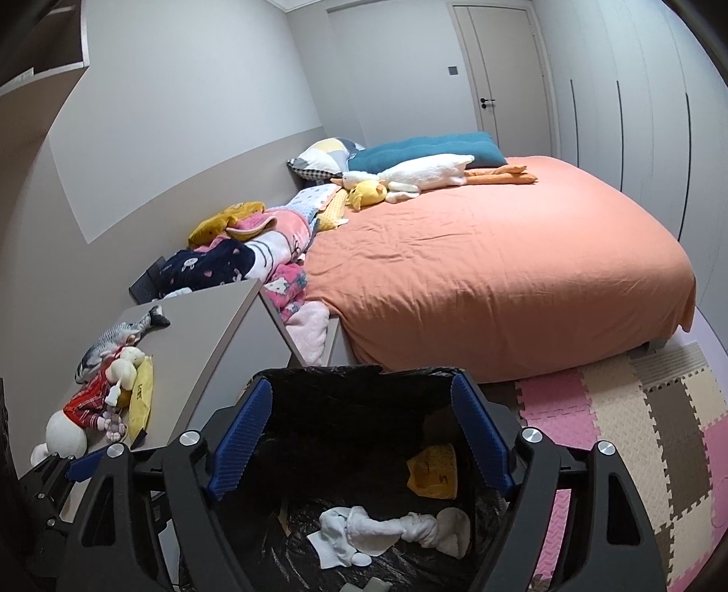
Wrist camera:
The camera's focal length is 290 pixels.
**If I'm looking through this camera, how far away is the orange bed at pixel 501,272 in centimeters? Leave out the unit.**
78.6

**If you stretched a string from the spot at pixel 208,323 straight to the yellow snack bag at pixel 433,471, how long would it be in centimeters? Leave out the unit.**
42.4

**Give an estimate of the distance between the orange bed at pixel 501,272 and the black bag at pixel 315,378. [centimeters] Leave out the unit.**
65.8

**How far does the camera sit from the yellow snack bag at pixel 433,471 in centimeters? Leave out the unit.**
37.7

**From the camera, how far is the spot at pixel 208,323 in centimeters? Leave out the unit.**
39.7

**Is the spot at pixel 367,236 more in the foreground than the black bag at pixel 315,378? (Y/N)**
N

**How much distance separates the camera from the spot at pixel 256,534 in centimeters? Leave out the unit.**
29.4

